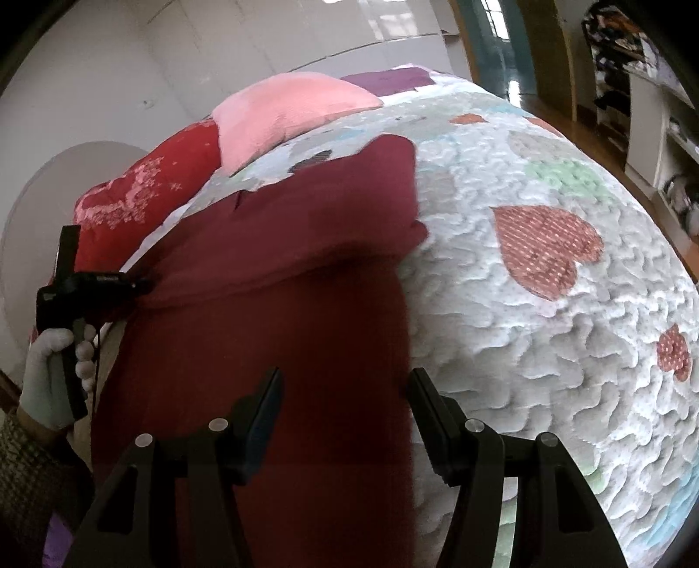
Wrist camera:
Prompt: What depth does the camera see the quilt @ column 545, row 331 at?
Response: 11.7 centimeters.

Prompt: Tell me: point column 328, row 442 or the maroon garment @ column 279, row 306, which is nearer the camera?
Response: Point column 328, row 442.

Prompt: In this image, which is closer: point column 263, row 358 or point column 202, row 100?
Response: Point column 263, row 358.

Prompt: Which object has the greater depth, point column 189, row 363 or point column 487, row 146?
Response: Point column 487, row 146.

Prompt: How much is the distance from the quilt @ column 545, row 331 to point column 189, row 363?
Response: 24.8 centimeters.

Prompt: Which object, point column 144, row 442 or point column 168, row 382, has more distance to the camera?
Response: Point column 168, row 382.

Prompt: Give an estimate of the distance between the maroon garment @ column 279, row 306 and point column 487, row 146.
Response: 28.4 centimeters.

